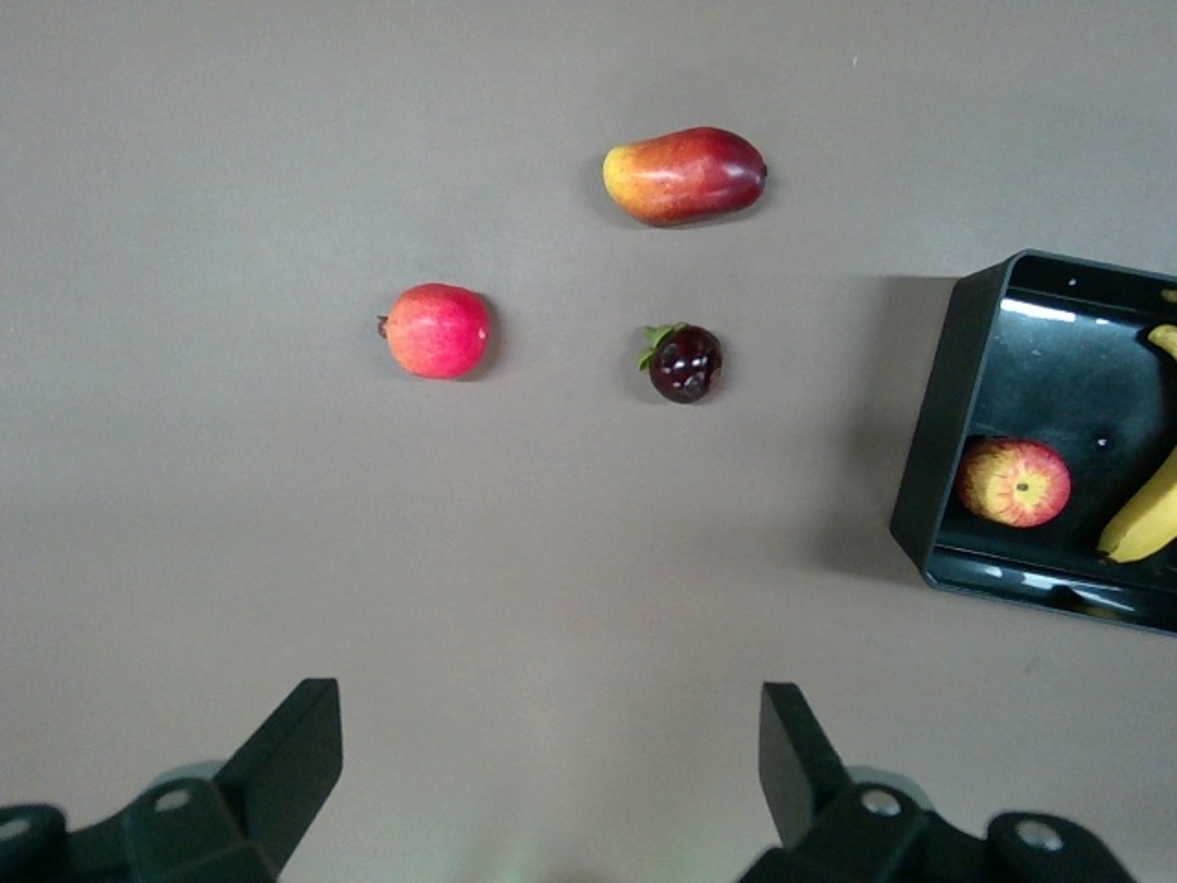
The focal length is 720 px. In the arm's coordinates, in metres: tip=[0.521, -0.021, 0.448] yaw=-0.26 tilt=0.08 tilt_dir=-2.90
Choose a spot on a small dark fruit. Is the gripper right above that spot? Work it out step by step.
Small dark fruit: at (681, 359)
Going straight down, the gripper lands at: (619, 455)
Gap right in the image ≈ 0.051 m
Gap up in the image ≈ 0.081 m
Image right, in the arm's axes = (cos(yaw), sin(yaw)) = (cos(-0.26), sin(-0.26)) = (0.966, -0.257)
Image up, in the arm's axes = (-sin(yaw), cos(yaw)) = (0.257, 0.966)
Move = gap right · image right + gap up · image up = 0.051 · (0.966, -0.257) + 0.081 · (0.257, 0.966) = (0.070, 0.065) m
New position = tip + move = (0.521, -0.021) + (0.070, 0.065) = (0.591, 0.044) m
Distance to move = √(0.070² + 0.065²) = 0.096 m
Lined up (within 0.02 m)? 0.096 ≥ 0.02, so no
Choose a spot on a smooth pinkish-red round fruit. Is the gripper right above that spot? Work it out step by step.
Smooth pinkish-red round fruit: at (434, 330)
Going straight down, the gripper lands at: (619, 455)
Gap right in the image ≈ -0.137 m
Gap up in the image ≈ 0.107 m
Image right, in the arm's axes = (cos(yaw), sin(yaw)) = (cos(-0.26), sin(-0.26)) = (0.966, -0.257)
Image up, in the arm's axes = (-sin(yaw), cos(yaw)) = (0.257, 0.966)
Move = gap right · image right + gap up · image up = -0.137 · (0.966, -0.257) + 0.107 · (0.257, 0.966) = (-0.105, 0.139) m
New position = tip + move = (0.521, -0.021) + (-0.105, 0.139) = (0.416, 0.118) m
Distance to move = √((-0.105)² + 0.139²) = 0.174 m
Lined up (within 0.02 m)? 0.174 ≥ 0.02, so no
